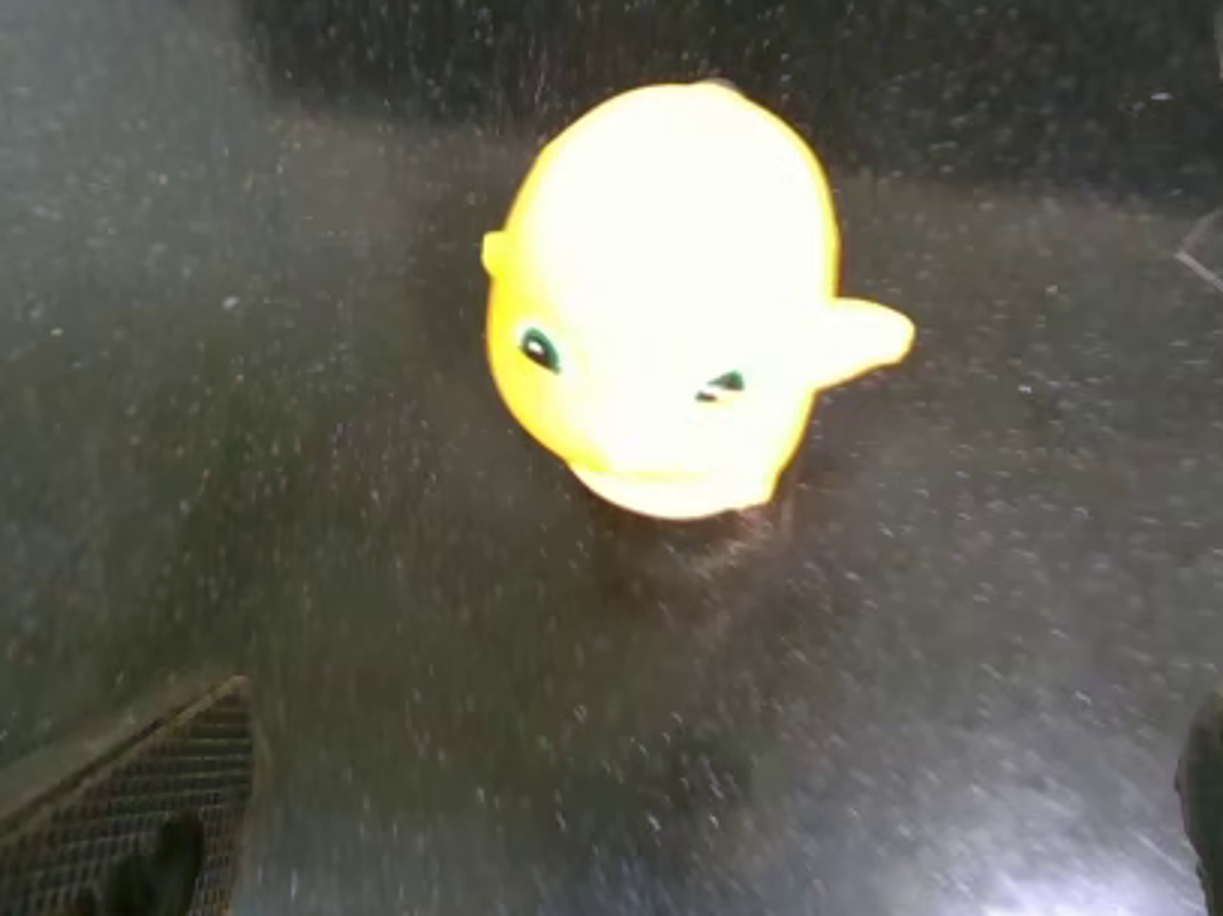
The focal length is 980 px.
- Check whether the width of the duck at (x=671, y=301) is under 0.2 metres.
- yes
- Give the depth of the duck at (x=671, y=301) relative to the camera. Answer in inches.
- 6 inches
